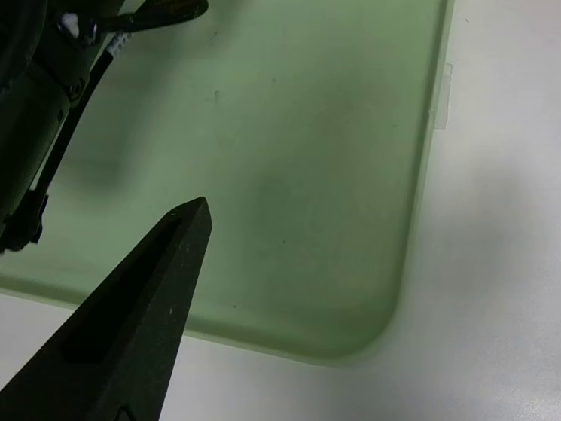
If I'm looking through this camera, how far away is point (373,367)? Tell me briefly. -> 209 millimeters from the camera.
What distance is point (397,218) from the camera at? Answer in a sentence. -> Its depth is about 218 millimeters.
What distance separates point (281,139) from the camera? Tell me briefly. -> 243 millimeters from the camera.
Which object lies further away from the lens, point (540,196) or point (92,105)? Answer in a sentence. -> That's point (92,105).
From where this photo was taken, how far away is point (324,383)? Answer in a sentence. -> That's 215 millimeters.
